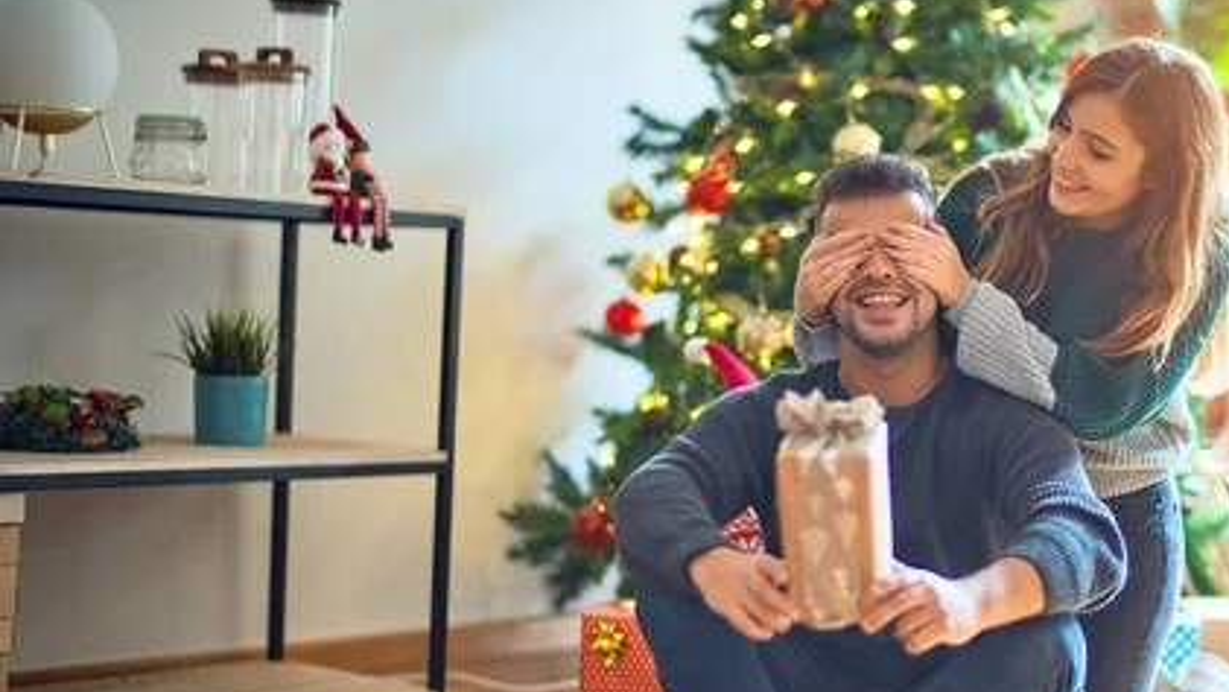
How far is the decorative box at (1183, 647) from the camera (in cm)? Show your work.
Edges: (1192, 610), (1171, 681)
Physical size ≈ 10.6 cm
Apparent size = √((1192 - 1171)² + (681 - 610)²) = 74 px
Focal length ≈ 2440 px
Distance = focal length · physical size / apparent size = 2440 · 10.6 / 74 = 349.5 cm
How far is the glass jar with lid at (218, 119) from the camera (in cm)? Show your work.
Edges: (209, 47), (220, 190)
Physical size ≈ 20.2 cm
Apparent size = √((220 - 209)² + (190 - 47)²) = 143 px
Distance = focal length · physical size / apparent size = 2440 · 20.2 / 143 = 344.7 cm
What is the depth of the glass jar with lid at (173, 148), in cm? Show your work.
Edges: (130, 151), (207, 151)
Physical size ≈ 10.3 cm
Apparent size = 207 - 130 = 77 px
Distance = focal length · physical size / apparent size = 2440 · 10.3 / 77 = 326.4 cm
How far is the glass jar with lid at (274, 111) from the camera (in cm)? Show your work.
Edges: (274, 45), (274, 195)
Physical size ≈ 21.1 cm
Apparent size = 195 - 45 = 150 px
Distance = focal length · physical size / apparent size = 2440 · 21.1 / 150 = 343.2 cm
